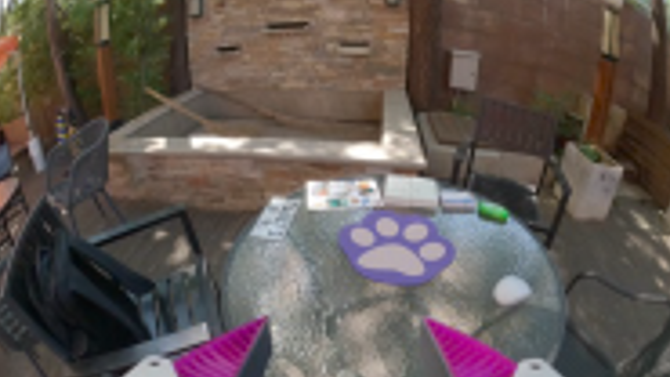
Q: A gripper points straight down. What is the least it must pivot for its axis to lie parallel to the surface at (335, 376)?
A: 90°
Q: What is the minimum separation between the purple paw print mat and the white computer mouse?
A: 12.4 centimetres
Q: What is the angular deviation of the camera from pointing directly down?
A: 61°
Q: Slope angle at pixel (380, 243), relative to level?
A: 2°
